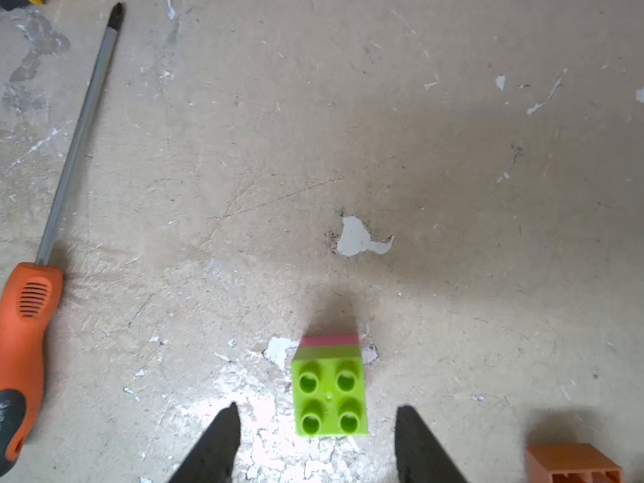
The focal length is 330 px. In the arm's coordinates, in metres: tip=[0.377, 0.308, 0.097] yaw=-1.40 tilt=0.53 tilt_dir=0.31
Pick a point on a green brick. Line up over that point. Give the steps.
Green brick: at (330, 404)
Where the gripper would land: (324, 373)
Error right in the picture ≈ 0.003 m
Error up in the picture ≈ -0.013 m
Picture right, in the arm's axes = (cos(yaw), sin(yaw)) = (cos(-1.40), sin(-1.40)) = (0.170, -0.985)
Picture up, in the arm's axes = (-sin(yaw), cos(yaw)) = (0.985, 0.170)
Move = error right × picture right + error up × picture up = 0.003 × (0.170, -0.985) + (-0.013) × (0.985, 0.170) = (-0.012, -0.005) m
Target = tip + move = (0.377, 0.308) + (-0.012, -0.005) = (0.365, 0.303) m
Distance to move = √((-0.012)² + (-0.005)²) = 0.013 m
Lined up before moving (within 0.02 m)? 0.013 < 0.02, so yes
